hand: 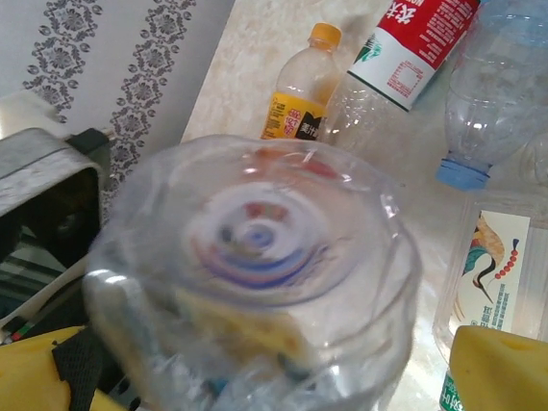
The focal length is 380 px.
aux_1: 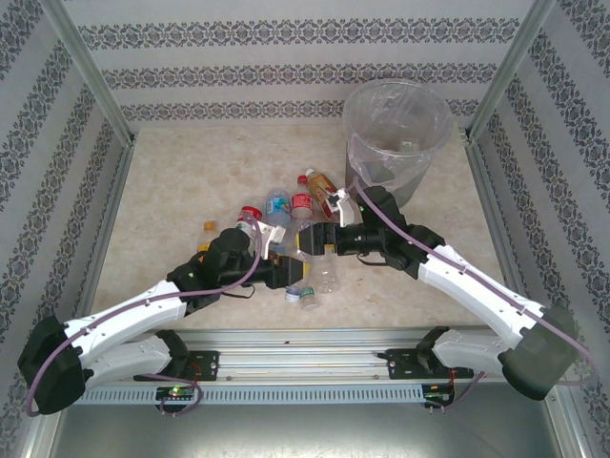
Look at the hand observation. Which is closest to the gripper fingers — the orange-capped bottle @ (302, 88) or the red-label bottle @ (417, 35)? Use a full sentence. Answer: Of the red-label bottle @ (417, 35) and the orange-capped bottle @ (302, 88), the fingertips are closer to the red-label bottle.
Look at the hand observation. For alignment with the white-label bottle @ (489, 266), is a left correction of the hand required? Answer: No.
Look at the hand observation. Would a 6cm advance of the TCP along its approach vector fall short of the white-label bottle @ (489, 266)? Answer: Yes.
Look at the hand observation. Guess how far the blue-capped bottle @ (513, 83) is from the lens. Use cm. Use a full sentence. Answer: Looking through the camera, the blue-capped bottle @ (513, 83) is about 23.0cm away.
